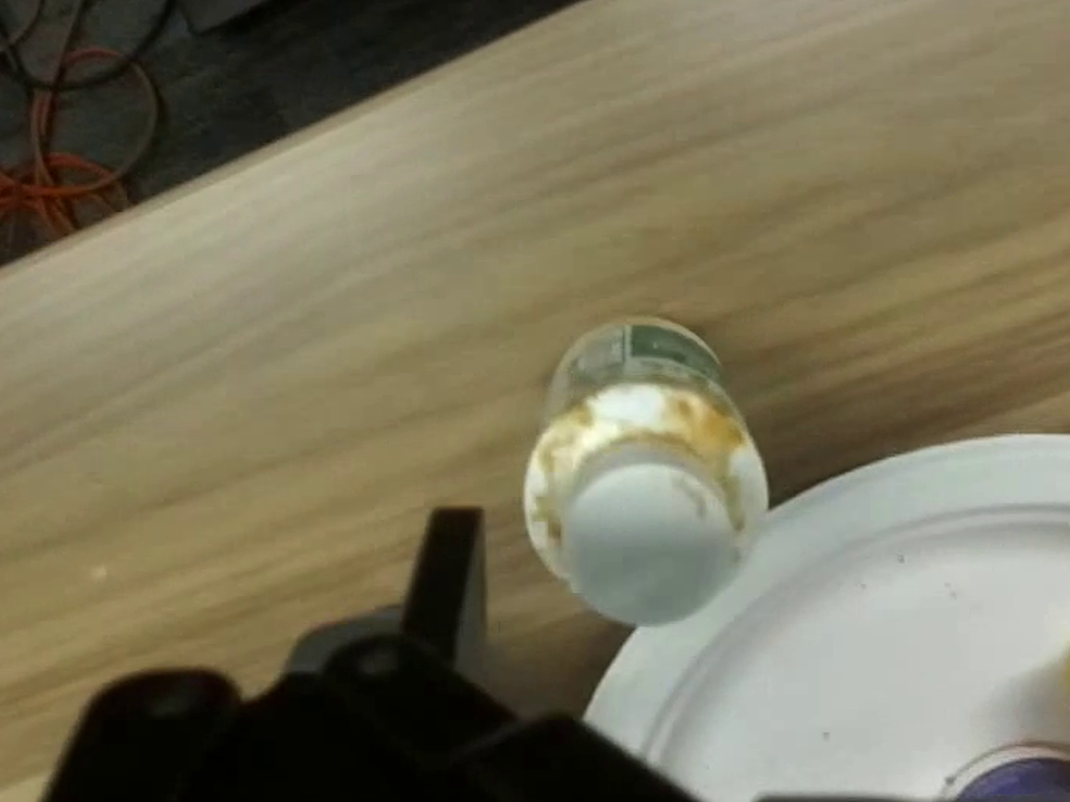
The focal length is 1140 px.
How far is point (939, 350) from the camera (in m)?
0.26
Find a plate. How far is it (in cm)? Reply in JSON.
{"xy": [864, 666], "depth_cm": 27.8}
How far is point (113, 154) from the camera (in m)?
1.34
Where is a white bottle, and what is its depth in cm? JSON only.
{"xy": [644, 476], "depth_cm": 17.0}
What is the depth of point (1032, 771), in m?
0.28
